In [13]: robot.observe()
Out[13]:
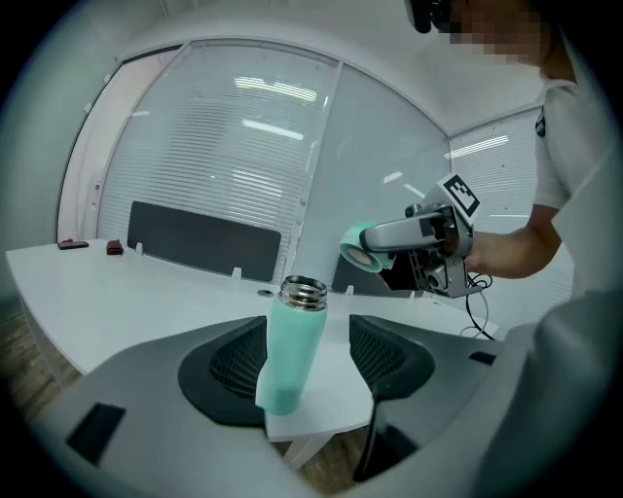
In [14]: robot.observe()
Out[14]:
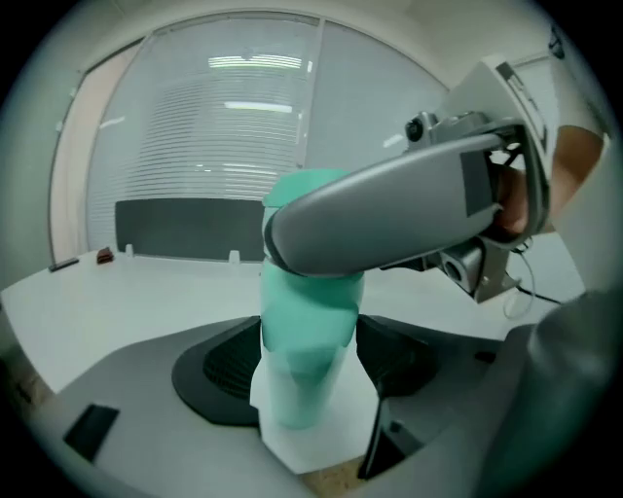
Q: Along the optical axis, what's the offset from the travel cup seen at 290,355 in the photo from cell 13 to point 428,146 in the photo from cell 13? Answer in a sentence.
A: The depth of point 428,146 in the photo from cell 13 exceeds that of the travel cup seen at 290,355 in the photo from cell 13 by 0.769 m.
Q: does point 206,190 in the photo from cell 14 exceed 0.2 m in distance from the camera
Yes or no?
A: yes
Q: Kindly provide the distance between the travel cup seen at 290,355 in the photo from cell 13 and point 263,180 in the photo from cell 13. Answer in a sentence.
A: The travel cup seen at 290,355 in the photo from cell 13 and point 263,180 in the photo from cell 13 are 0.703 m apart.
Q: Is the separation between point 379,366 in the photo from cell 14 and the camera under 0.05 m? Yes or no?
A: no
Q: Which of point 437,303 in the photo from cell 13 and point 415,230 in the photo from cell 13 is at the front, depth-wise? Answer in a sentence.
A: For point 437,303 in the photo from cell 13 versus point 415,230 in the photo from cell 13, closer to the camera is point 415,230 in the photo from cell 13.
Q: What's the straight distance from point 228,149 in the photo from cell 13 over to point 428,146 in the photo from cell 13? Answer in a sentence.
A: From point 228,149 in the photo from cell 13 to point 428,146 in the photo from cell 13 it is 1.481 m.
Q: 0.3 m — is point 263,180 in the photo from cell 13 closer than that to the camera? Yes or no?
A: no
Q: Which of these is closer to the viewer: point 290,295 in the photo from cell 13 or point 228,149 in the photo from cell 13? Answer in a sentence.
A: Measured from the camera, the closer of point 290,295 in the photo from cell 13 and point 228,149 in the photo from cell 13 is point 290,295 in the photo from cell 13.
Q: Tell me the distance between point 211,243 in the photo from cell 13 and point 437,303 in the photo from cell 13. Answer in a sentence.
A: Point 211,243 in the photo from cell 13 and point 437,303 in the photo from cell 13 sit about 1.536 m from each other.
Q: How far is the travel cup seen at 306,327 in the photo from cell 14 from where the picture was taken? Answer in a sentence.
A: Seen from the camera, the travel cup seen at 306,327 in the photo from cell 14 lies at a depth of 0.067 m.
